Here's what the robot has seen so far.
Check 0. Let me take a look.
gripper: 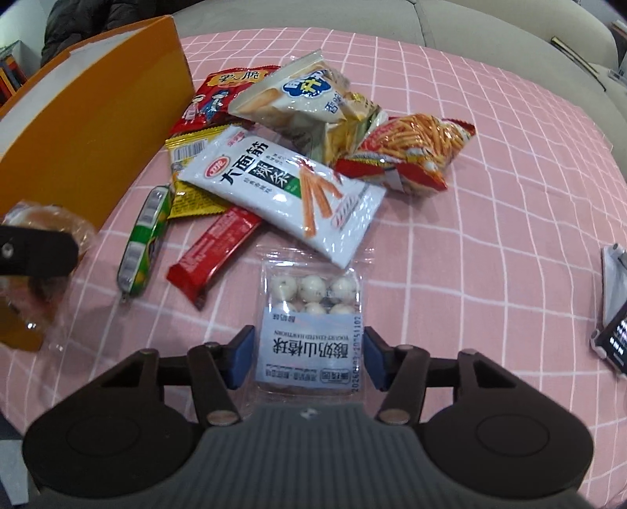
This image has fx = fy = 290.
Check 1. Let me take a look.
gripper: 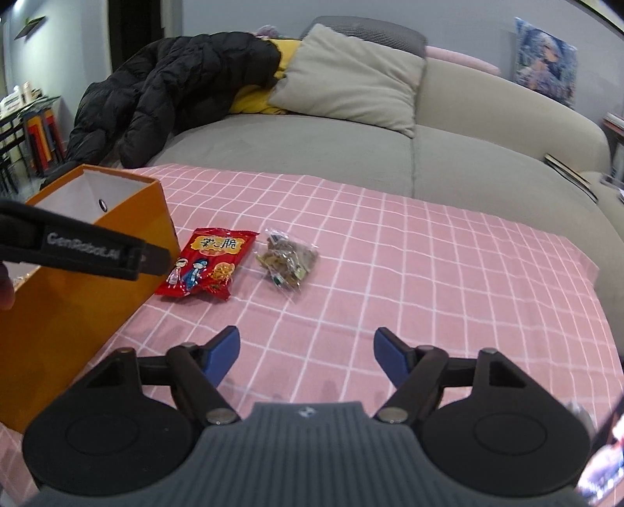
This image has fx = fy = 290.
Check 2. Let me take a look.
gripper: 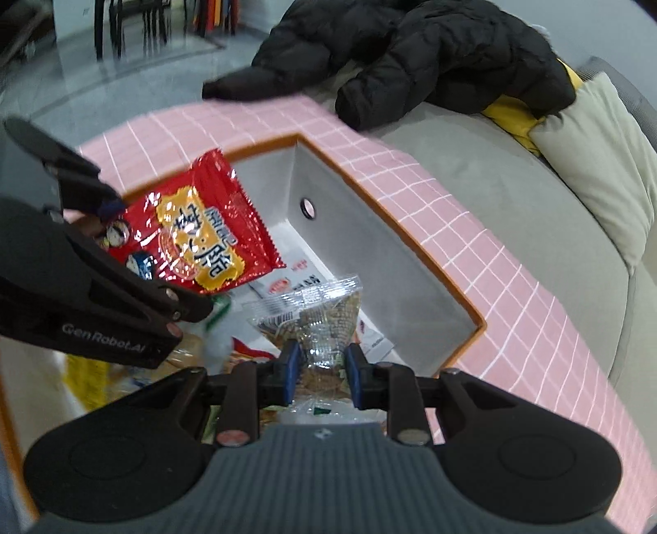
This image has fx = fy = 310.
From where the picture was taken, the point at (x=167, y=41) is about 1688mm away.
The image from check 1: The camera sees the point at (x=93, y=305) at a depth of 222mm.
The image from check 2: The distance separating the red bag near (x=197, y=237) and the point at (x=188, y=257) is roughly 12mm.
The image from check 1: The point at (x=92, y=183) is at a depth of 339mm.
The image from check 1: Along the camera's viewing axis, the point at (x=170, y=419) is 52mm out.
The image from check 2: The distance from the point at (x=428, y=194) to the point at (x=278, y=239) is 231mm.
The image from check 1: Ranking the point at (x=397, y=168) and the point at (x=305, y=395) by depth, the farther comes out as the point at (x=397, y=168).
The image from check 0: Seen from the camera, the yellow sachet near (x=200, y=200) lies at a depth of 198mm.
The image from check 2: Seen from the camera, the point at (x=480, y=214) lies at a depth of 428mm.
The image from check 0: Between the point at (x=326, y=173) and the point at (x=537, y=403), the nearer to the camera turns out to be the point at (x=537, y=403).
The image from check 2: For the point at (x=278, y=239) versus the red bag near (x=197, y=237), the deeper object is the point at (x=278, y=239).
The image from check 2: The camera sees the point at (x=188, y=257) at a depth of 157mm.
